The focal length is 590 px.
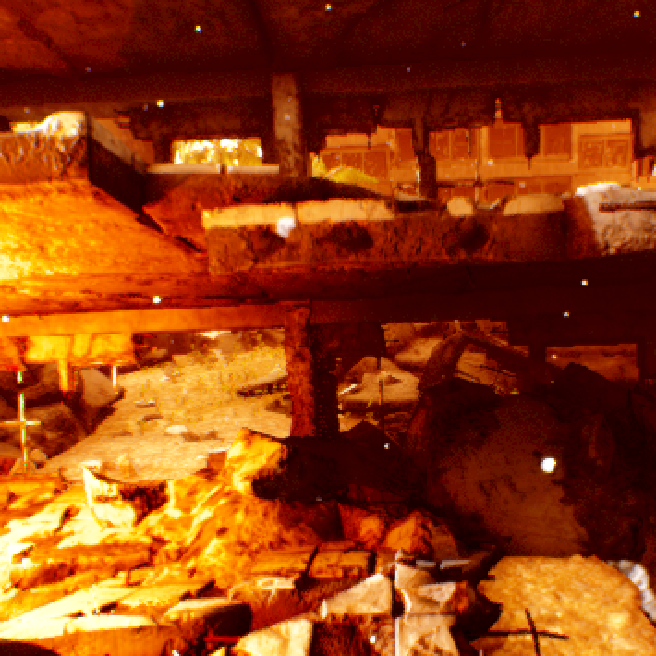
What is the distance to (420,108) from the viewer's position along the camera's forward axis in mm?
8286

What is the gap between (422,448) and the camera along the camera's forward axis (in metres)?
6.35

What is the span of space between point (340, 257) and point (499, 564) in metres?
3.32

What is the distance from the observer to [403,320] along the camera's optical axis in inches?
312

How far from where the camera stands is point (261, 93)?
8.41 meters

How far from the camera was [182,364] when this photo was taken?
2080 cm

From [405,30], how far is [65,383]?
20.8 ft

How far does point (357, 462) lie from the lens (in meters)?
7.01

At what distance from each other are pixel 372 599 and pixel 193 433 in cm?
721

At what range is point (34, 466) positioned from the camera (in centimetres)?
933

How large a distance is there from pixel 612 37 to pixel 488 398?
472cm

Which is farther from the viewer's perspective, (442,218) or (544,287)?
(544,287)

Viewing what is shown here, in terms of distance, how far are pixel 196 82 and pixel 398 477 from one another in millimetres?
5817

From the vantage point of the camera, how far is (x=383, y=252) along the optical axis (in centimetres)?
344

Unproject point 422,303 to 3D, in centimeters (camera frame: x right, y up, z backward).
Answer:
(129, 28, -788)

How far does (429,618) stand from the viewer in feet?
12.9

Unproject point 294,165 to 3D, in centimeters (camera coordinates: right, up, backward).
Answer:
(-38, 206, -819)

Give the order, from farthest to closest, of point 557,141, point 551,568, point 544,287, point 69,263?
point 557,141 → point 544,287 → point 69,263 → point 551,568

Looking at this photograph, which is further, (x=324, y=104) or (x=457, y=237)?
(x=324, y=104)

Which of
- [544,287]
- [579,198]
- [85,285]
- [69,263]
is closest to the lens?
[579,198]

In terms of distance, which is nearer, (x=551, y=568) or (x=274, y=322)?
(x=551, y=568)

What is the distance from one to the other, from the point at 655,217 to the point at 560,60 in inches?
243

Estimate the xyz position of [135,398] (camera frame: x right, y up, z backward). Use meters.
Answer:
(-4.87, -1.93, -15.80)
